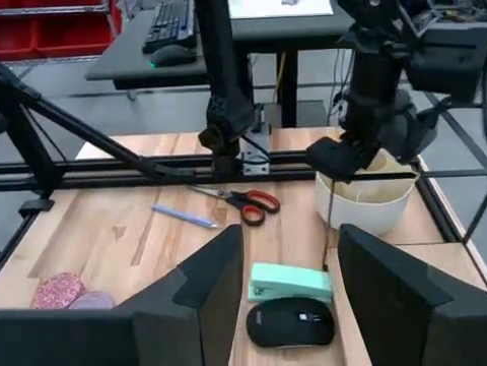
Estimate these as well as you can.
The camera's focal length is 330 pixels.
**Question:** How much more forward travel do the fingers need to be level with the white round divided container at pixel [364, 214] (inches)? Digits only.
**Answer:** 14.1

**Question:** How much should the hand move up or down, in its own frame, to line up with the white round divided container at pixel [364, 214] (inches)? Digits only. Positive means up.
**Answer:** -6.4

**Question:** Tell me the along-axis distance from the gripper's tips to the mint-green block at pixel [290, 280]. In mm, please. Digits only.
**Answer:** 270

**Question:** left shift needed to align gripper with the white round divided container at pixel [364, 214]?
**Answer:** no

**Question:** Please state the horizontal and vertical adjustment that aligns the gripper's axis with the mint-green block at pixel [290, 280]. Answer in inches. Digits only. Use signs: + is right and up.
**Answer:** 1.1, -8.6

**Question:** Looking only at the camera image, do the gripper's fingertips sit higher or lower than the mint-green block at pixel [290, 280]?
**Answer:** higher

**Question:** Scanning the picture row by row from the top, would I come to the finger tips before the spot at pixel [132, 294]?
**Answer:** yes

